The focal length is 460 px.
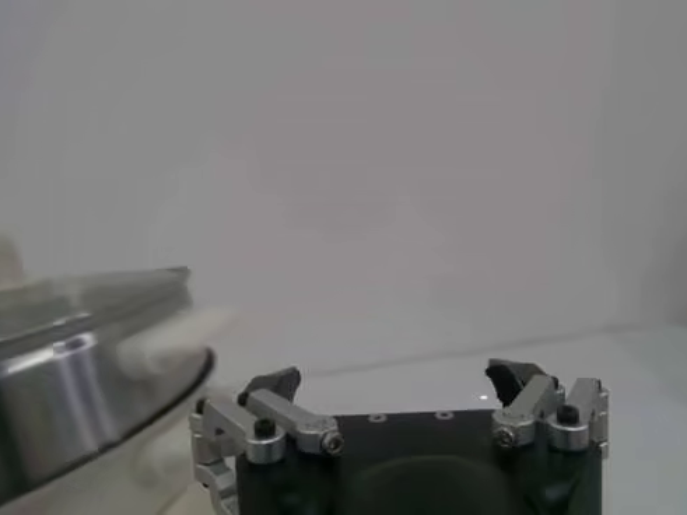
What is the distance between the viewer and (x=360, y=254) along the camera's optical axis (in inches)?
25.39

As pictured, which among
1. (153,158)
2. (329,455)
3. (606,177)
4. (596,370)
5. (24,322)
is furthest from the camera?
(153,158)

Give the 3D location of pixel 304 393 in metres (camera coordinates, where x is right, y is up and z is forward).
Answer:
(-0.053, -0.189, 0.640)

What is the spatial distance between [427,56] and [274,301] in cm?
39.0

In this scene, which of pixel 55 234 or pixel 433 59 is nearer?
pixel 433 59

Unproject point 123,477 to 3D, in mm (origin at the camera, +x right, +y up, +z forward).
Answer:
(-125, -125, 265)

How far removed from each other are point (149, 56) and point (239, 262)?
0.995 feet

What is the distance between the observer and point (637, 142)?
1.841 feet

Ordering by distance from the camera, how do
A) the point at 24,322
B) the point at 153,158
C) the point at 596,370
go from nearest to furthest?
the point at 24,322
the point at 596,370
the point at 153,158

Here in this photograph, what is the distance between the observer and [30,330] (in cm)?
23.9

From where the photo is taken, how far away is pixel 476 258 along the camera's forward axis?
2.040ft

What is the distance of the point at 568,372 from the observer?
0.525 m

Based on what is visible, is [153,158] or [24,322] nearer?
[24,322]

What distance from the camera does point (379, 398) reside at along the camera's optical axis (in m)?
0.572

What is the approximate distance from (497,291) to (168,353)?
47.9 cm

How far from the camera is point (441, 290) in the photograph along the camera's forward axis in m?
0.637

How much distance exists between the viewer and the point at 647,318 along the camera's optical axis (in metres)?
0.605

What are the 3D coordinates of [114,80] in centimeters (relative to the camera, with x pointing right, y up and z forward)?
(-31.7, 24.5, 65.8)

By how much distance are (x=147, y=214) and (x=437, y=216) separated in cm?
41.6

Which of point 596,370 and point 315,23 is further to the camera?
point 315,23

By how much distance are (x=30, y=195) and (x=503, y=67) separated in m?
0.697

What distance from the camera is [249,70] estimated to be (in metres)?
0.621

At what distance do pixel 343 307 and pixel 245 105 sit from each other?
30.7 cm
